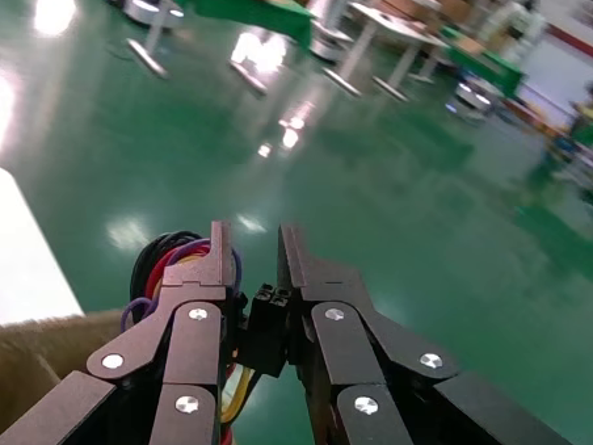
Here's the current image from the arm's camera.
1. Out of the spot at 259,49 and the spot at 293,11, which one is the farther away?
Given the spot at 259,49 and the spot at 293,11, the farther one from the lens is the spot at 259,49.
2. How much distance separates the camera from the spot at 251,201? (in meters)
From the lens, the spot at 251,201 is about 3.1 meters away.
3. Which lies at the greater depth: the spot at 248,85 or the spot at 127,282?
Ranking the spot at 248,85 and the spot at 127,282 by depth, the farther comes out as the spot at 248,85.
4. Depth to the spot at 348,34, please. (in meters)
The spot at 348,34 has a depth from the camera of 7.1 meters.
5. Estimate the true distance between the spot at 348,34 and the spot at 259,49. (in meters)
The vector from the spot at 348,34 to the spot at 259,49 has a length of 2.0 meters.
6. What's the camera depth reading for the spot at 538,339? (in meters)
Judging by eye, the spot at 538,339 is 3.4 meters from the camera.
